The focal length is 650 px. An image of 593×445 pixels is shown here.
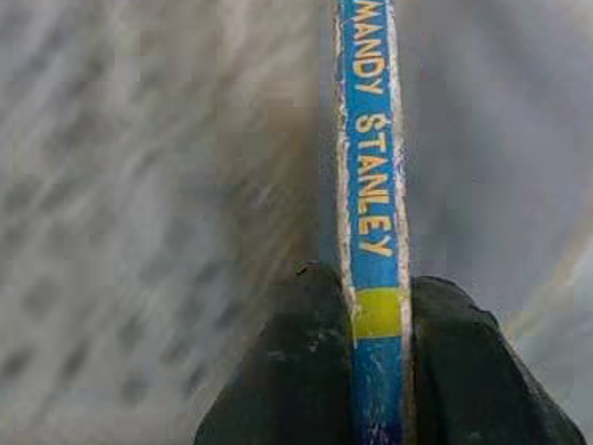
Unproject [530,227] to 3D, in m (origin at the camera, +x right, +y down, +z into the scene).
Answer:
(0.080, 0.002, 0.219)

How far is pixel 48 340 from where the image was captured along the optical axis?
178mm

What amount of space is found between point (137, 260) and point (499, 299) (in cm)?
12.0

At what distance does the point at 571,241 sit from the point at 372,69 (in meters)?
0.145

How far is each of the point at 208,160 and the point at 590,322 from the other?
144 millimetres

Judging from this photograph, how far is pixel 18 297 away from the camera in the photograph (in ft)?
0.575

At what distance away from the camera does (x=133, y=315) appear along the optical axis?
198 mm

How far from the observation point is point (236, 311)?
227 mm

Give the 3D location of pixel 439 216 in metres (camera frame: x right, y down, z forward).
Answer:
(0.052, -0.002, 0.236)

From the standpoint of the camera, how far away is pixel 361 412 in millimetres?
72

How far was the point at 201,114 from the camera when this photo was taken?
246 millimetres

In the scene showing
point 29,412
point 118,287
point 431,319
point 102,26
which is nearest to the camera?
point 431,319

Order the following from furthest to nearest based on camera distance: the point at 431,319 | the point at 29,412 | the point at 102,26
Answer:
the point at 102,26 → the point at 29,412 → the point at 431,319

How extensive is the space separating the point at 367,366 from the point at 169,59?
193mm

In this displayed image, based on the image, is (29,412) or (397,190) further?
(29,412)

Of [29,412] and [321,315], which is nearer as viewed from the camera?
[321,315]

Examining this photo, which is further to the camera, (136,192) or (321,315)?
(136,192)

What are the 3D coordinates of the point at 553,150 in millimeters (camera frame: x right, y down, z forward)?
(90, -25, 223)

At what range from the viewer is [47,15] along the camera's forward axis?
20.9 cm

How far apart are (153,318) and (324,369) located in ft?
0.474

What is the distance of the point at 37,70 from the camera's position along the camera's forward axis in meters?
0.200

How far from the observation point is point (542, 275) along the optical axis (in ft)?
0.698

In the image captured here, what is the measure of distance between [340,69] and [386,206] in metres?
0.025
